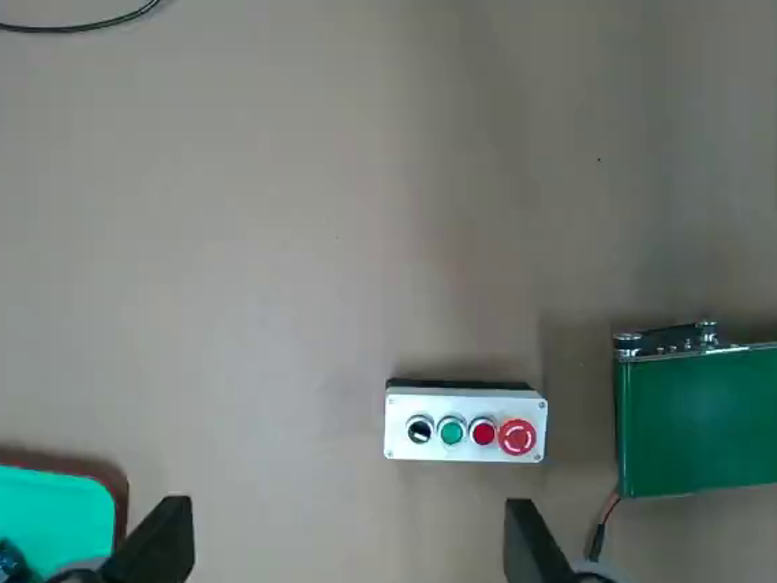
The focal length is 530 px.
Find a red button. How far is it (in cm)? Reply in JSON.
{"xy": [516, 433], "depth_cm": 53.9}
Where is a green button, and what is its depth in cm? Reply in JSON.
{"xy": [452, 430], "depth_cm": 54.8}
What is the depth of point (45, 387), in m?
0.615
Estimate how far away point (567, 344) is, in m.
0.613
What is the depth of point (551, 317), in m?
0.608
